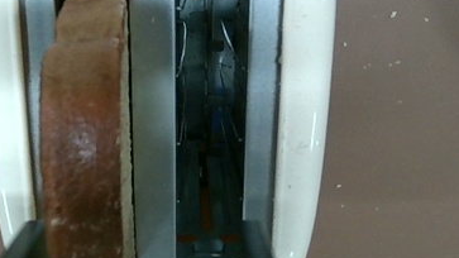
In the gripper's own frame, the slice @ [86, 154]'s up/down displacement from the approach line is 4.3 cm up.
The slice @ [86, 154] is positioned to the gripper's left.
